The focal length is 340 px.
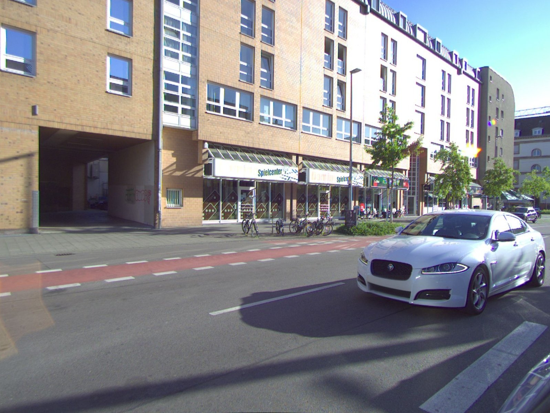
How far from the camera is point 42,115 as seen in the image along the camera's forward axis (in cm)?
1385

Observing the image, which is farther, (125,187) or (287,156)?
(287,156)

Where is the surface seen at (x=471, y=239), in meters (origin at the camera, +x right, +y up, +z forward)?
(3.04, -0.49, 5.39)

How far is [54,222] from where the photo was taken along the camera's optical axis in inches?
678

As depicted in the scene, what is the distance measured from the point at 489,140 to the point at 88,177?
167ft

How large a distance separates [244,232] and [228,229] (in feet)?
4.07

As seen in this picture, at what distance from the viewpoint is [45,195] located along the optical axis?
83.2 feet

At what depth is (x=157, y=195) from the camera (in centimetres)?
1723

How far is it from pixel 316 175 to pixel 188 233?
462 inches

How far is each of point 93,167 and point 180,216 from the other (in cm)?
2141

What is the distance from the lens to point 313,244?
13.2 m

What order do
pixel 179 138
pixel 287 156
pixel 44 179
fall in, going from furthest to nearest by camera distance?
pixel 44 179
pixel 287 156
pixel 179 138

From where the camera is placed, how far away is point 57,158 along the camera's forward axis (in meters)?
27.2

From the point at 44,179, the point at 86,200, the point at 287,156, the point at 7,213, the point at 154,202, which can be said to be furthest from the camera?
the point at 86,200

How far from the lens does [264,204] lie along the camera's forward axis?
23.2 m

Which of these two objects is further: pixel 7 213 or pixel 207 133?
pixel 207 133

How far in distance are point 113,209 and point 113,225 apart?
6.31 metres

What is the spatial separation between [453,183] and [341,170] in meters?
9.03

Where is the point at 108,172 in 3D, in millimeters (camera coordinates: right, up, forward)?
(-11485, 2260, 23194)

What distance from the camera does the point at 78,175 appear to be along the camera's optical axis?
97.0 feet

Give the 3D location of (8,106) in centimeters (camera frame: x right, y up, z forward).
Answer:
(-1051, 376, 1309)

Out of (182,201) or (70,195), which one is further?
(70,195)

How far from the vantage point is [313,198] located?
86.8 ft
